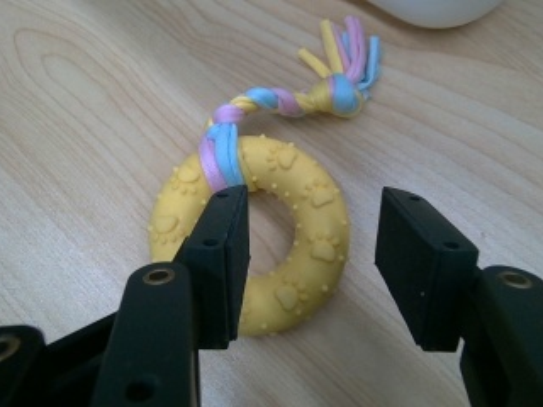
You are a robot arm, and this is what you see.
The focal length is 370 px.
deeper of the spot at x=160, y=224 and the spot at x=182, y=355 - The spot at x=160, y=224.
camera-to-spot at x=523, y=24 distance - 161mm.
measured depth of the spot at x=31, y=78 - 168mm.
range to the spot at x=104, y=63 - 168mm.
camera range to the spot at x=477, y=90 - 153mm.
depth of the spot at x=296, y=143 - 151mm.
